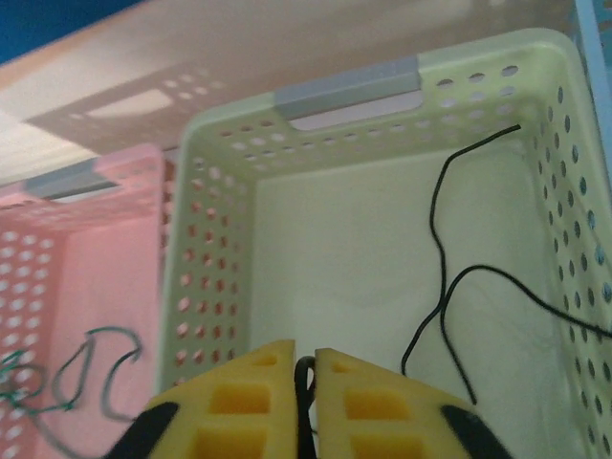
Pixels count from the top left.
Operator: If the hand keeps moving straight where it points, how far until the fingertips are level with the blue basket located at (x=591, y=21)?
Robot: 111 millimetres
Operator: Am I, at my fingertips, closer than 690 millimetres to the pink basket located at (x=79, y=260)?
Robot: Yes
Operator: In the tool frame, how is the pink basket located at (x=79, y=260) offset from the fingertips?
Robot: Left 220 millimetres, down 116 millimetres, forward 237 millimetres
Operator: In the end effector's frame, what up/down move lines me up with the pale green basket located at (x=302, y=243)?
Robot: Down 59 millimetres
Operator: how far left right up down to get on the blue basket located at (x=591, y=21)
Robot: Right 118 millimetres, up 80 millimetres
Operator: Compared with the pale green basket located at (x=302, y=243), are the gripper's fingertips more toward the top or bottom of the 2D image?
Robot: Bottom
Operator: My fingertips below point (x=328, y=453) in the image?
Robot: No
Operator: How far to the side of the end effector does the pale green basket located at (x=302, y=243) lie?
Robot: Left 4 millimetres
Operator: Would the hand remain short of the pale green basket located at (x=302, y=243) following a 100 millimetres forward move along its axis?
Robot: Yes
